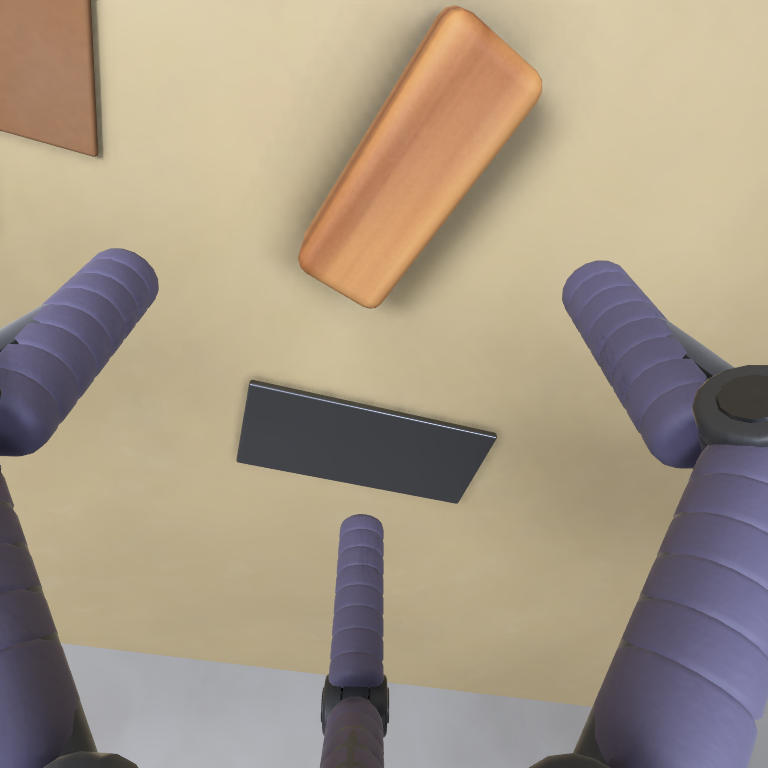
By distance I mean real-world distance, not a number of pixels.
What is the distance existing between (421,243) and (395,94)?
63 millimetres

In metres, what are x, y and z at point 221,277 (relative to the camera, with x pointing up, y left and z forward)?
(0.062, 0.095, 0.299)

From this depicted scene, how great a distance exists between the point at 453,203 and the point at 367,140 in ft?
0.154

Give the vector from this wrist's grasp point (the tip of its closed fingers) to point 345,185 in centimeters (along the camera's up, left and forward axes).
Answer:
(8.9, 1.2, 10.1)

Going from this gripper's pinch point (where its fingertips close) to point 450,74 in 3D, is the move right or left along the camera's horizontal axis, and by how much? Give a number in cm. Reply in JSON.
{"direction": "right", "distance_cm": 3.2}

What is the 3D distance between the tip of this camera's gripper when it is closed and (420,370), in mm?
214

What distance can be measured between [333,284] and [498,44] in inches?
4.83

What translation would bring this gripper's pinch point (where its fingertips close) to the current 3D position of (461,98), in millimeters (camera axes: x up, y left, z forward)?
(115, -37, 77)

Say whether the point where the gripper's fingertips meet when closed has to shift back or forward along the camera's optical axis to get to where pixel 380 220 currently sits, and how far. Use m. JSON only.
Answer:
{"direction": "forward", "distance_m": 0.108}

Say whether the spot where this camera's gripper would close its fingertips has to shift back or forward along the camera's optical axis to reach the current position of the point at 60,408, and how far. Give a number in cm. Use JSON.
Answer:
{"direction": "back", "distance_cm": 5.2}

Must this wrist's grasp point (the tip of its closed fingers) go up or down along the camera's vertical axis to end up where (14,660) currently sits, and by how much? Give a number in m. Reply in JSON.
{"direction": "down", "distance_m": 0.028}

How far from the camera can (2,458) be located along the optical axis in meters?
0.392

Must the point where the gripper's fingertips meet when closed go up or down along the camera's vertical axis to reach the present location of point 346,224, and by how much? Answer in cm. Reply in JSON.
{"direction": "up", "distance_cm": 7.4}

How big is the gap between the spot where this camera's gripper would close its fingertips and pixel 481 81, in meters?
0.147

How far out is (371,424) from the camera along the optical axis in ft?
1.193

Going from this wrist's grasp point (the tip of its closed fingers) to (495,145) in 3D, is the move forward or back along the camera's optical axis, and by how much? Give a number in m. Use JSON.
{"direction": "forward", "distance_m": 0.088}

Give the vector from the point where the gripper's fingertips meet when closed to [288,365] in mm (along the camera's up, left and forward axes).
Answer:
(12, 57, 209)

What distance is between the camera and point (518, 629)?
1.845 ft

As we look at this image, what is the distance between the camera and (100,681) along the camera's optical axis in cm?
157.4

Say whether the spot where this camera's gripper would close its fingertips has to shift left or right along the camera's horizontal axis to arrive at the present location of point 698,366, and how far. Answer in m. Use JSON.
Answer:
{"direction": "right", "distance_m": 0.053}
